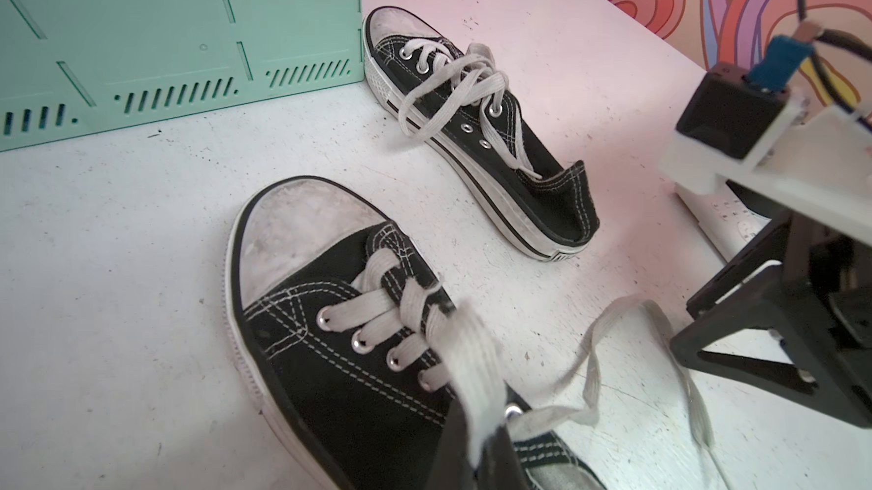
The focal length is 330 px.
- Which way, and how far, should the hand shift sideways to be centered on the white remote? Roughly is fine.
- 21 cm to the right
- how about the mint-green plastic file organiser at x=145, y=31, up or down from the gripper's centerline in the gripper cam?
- up
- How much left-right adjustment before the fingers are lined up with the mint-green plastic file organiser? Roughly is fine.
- 18 cm to the left
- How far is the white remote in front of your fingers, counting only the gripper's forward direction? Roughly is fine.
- 18 cm
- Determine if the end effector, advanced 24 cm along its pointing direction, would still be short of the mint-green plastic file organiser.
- no
